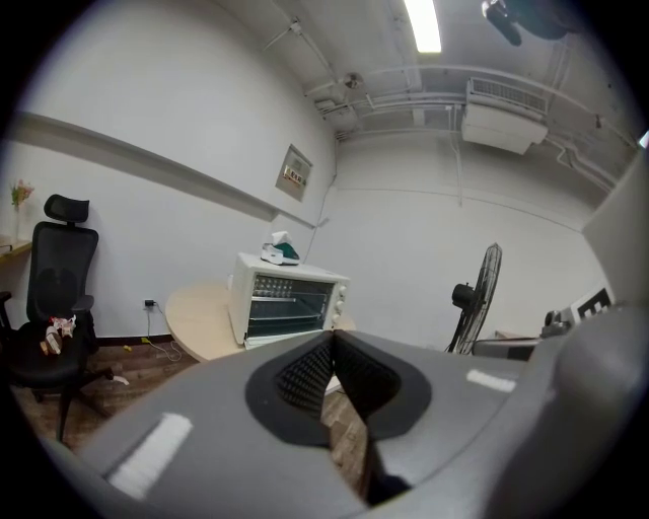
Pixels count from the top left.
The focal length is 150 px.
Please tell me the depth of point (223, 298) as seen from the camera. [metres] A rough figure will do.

0.69

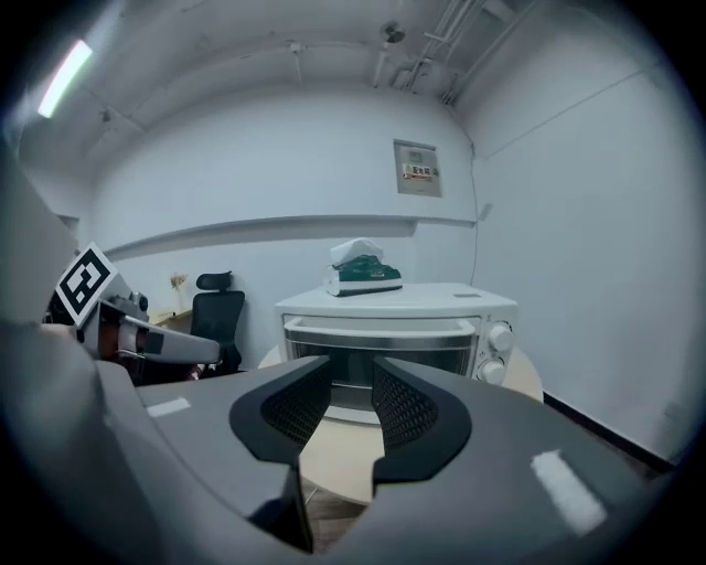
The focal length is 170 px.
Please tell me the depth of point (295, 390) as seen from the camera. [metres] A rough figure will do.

0.07

